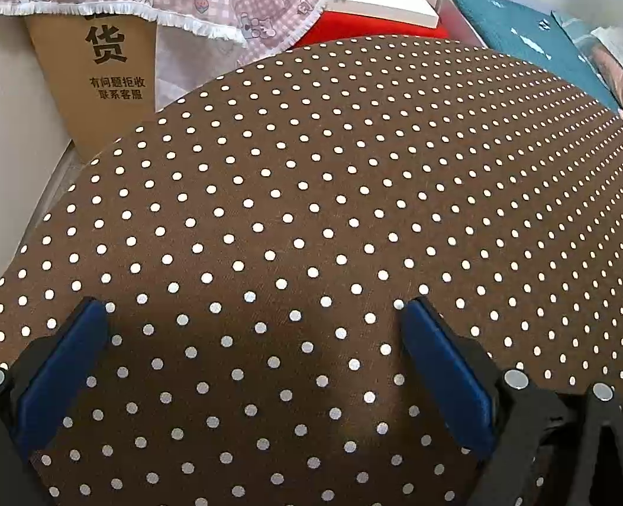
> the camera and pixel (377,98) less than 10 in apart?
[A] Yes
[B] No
A
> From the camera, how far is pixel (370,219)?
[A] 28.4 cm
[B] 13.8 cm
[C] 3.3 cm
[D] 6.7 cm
B
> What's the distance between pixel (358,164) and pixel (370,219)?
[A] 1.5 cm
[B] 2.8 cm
B
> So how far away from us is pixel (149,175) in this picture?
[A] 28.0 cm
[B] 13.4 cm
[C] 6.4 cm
B
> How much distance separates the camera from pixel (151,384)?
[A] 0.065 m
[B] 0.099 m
B
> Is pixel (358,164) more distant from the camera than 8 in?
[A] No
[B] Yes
A
